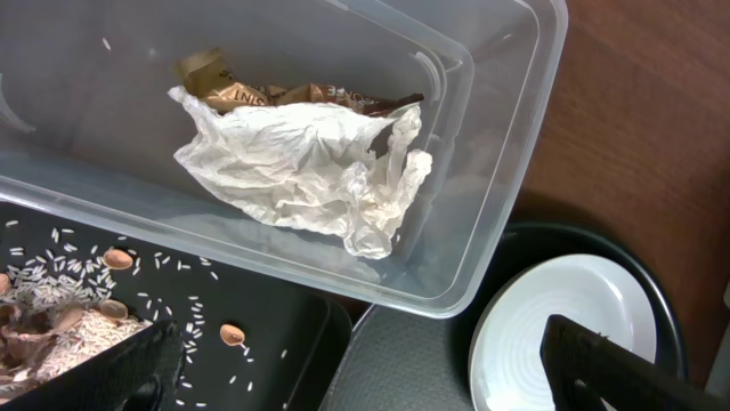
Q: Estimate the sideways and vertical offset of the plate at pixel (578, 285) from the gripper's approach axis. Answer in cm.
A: 19.3 centimetres to the right, 14.0 centimetres down
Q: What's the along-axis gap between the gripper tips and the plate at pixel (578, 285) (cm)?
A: about 19.8 centimetres
